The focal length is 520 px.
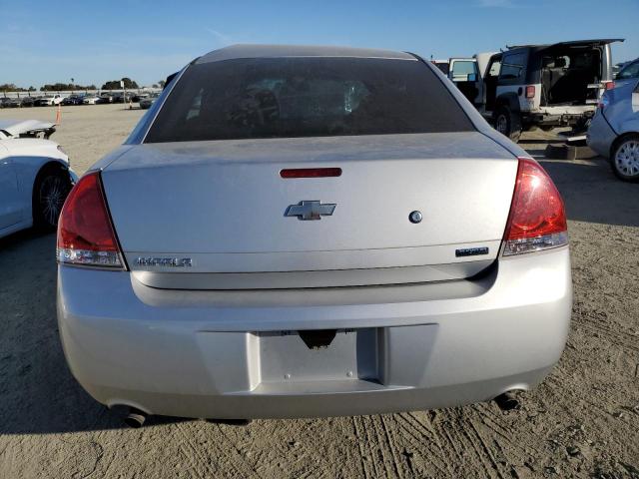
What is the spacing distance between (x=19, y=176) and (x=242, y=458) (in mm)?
4181

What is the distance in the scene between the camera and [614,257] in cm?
430

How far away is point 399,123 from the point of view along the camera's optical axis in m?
2.26

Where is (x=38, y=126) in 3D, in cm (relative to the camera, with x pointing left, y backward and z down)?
(347, -636, -140)

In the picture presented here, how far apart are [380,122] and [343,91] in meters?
0.37

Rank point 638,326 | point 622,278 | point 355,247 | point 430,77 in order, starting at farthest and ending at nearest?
point 622,278, point 638,326, point 430,77, point 355,247

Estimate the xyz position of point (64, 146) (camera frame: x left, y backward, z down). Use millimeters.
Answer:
(6920, -14000, -2532)

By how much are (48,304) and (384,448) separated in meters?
2.67

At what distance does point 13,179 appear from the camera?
489cm

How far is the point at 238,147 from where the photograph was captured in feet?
6.45

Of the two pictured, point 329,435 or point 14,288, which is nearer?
point 329,435

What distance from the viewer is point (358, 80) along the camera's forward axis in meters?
2.53

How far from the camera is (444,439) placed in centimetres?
214

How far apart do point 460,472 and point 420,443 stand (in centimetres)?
21

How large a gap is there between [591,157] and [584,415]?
8.48 metres

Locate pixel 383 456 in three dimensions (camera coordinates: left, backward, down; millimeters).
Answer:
(-256, -2051, 863)

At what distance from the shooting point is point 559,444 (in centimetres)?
208

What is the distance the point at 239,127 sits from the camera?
223 centimetres

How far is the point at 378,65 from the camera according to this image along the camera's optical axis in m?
2.64

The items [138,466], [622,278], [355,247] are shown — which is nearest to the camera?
[355,247]

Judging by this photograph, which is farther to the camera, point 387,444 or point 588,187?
point 588,187

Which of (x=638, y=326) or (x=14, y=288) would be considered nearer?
(x=638, y=326)

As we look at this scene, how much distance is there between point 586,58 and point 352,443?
12800mm
